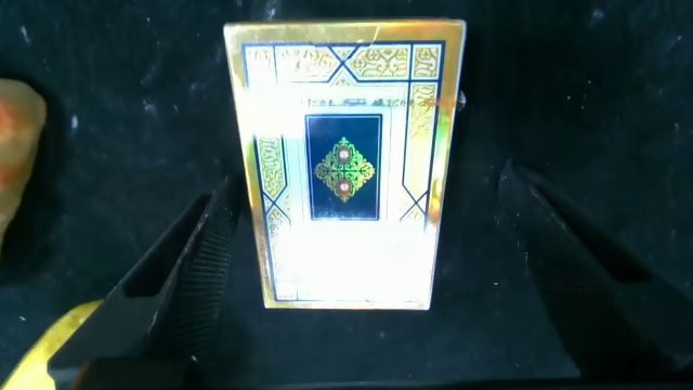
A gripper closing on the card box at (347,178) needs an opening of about 5.9 cm.
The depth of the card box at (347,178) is 10.5 cm.
